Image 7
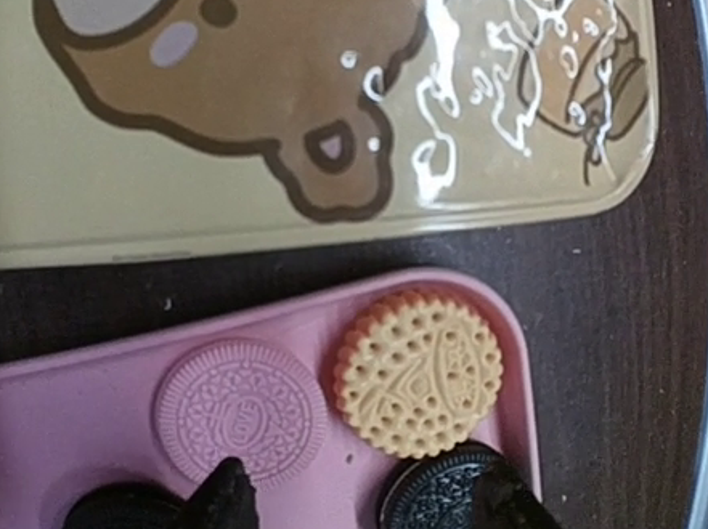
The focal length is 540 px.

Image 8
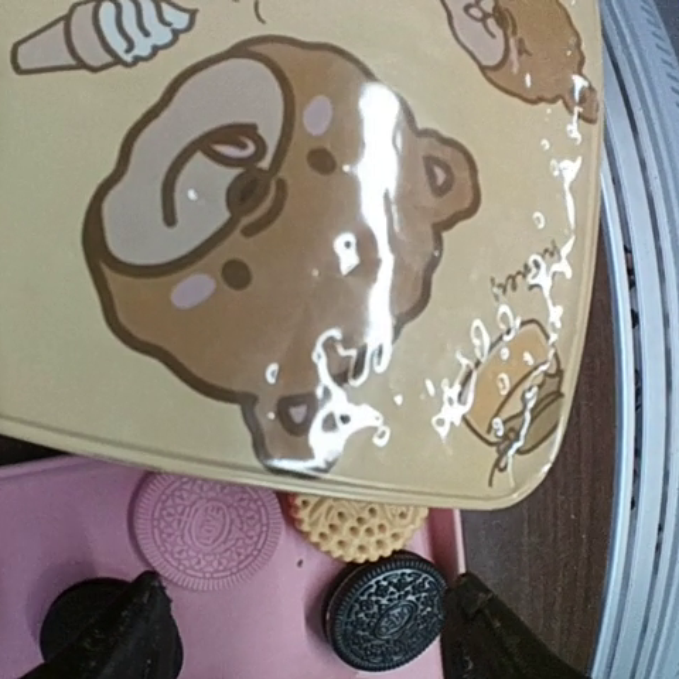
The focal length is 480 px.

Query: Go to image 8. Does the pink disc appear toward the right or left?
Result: left
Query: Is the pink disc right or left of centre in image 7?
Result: left
